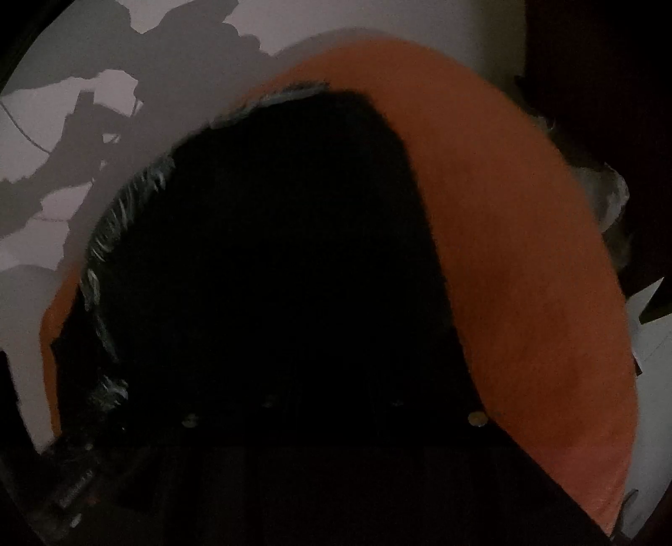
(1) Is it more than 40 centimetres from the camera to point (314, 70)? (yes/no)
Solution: No.
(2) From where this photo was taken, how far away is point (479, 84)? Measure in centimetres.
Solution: Its depth is about 15.0 centimetres.
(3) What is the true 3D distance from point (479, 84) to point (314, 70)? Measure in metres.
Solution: Roughly 0.203 metres.
